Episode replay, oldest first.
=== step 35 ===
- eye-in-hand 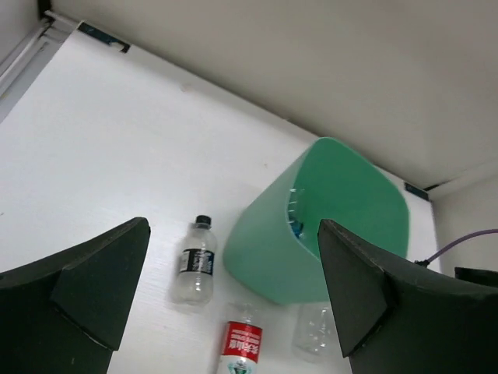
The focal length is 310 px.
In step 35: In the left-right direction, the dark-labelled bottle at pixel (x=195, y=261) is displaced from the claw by 0.076 m to the left.
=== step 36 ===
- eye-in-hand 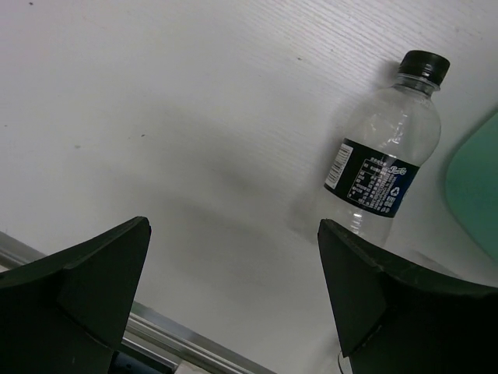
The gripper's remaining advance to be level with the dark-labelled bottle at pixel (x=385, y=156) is 0.067 m.
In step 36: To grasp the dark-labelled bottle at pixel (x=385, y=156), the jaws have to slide right.
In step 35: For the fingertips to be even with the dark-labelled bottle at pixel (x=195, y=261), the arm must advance 0.151 m.
